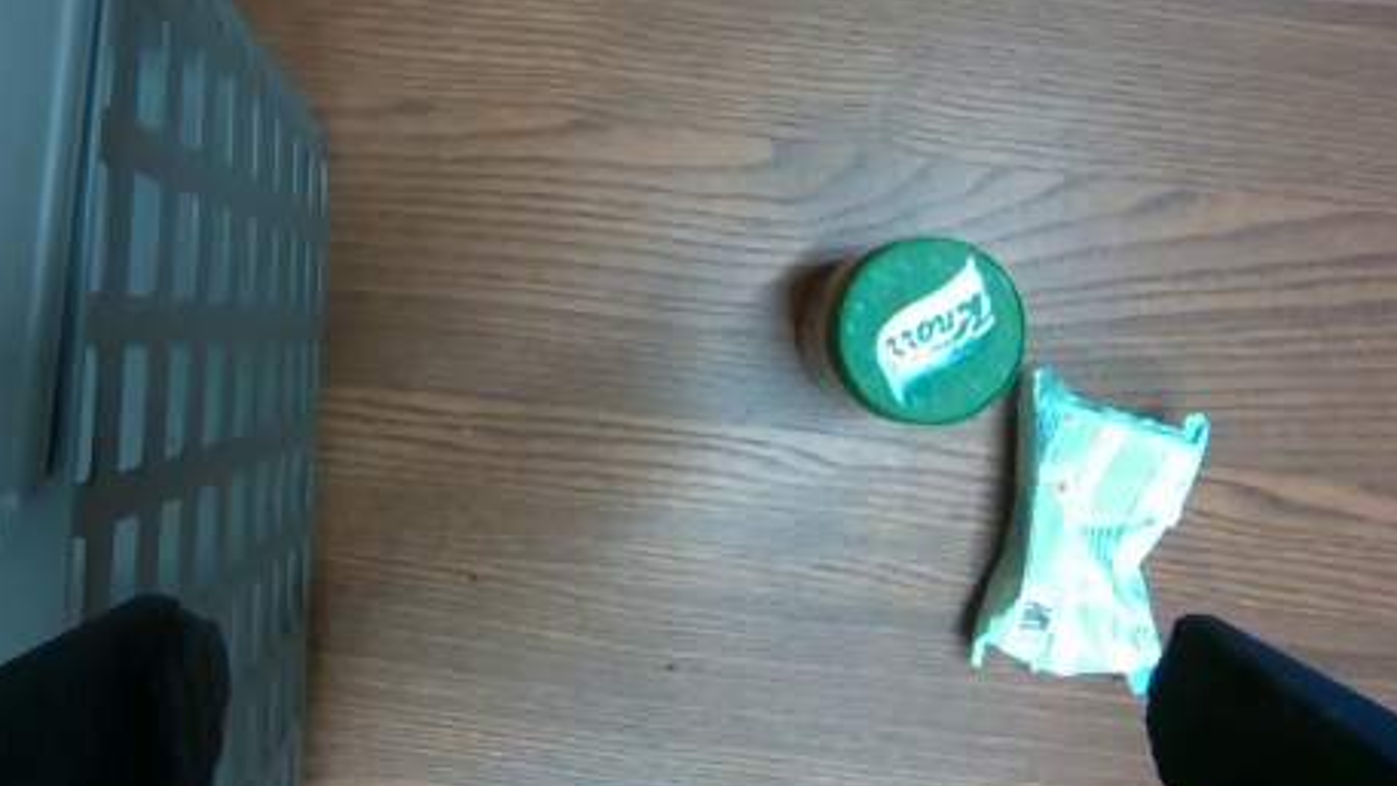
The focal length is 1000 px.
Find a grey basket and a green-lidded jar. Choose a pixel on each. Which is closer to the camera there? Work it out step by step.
Grey basket: pixel (10, 154), depth ≈ 14.8 cm
Green-lidded jar: pixel (912, 322), depth ≈ 33.6 cm
Comparison: 14.8 < 33.6
Closer: grey basket
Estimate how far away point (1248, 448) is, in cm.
42.8
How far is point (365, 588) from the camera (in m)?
0.41
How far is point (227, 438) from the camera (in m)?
0.27
